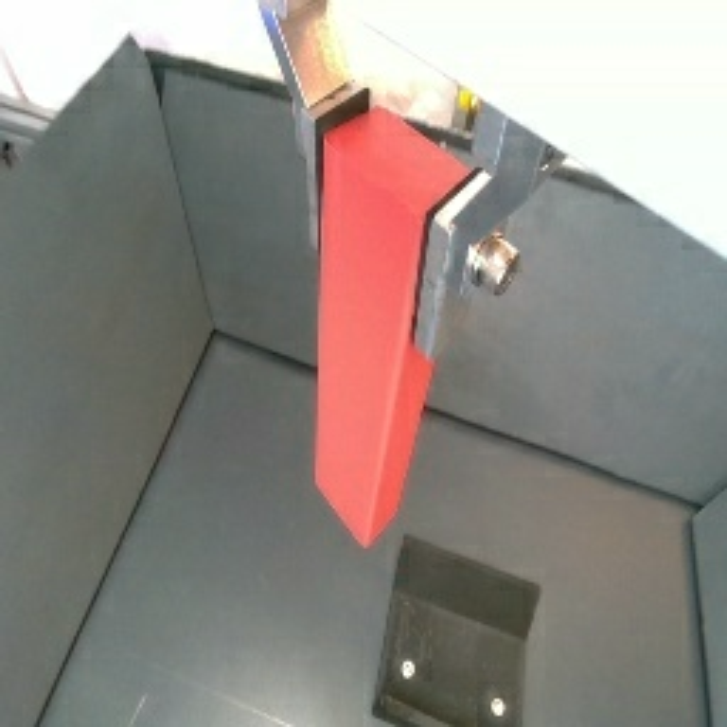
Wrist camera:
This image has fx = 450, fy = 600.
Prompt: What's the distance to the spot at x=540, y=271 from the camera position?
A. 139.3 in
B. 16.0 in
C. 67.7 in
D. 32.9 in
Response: B

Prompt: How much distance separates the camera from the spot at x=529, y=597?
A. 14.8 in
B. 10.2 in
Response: A

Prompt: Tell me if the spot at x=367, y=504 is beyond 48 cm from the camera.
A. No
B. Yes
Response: A

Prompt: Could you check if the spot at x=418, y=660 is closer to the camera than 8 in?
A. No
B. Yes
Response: A

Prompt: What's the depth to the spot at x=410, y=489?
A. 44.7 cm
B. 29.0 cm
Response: A

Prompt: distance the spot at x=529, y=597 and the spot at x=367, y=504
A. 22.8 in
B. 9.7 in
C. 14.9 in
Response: B

